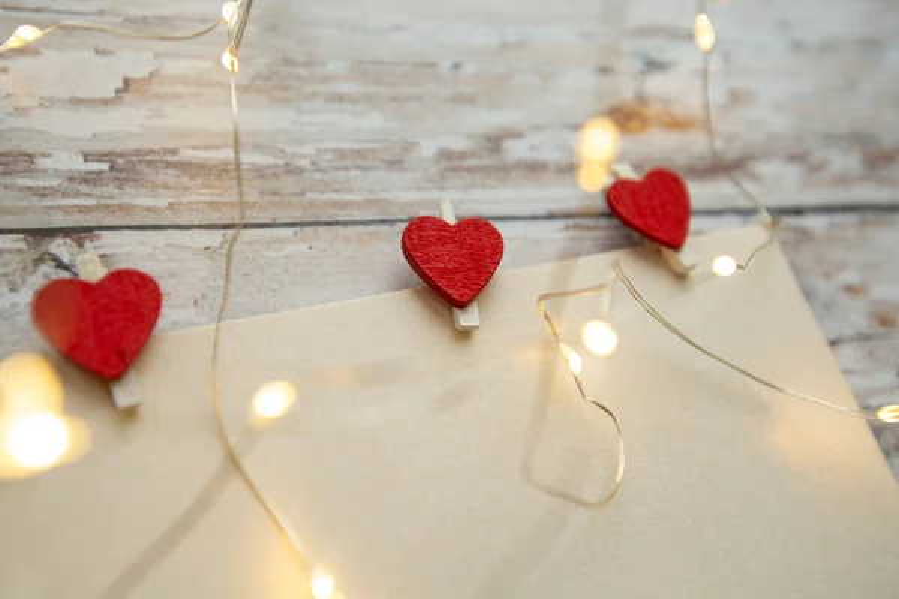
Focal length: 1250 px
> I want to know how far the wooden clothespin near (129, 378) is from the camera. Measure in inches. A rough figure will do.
10 in
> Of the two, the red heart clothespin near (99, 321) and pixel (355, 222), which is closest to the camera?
The red heart clothespin near (99, 321)
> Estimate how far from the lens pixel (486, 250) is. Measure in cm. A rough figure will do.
27 cm
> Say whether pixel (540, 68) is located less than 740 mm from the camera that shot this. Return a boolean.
True
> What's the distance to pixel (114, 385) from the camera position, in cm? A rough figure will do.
25 cm
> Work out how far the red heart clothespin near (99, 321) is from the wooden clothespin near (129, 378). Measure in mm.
13 mm
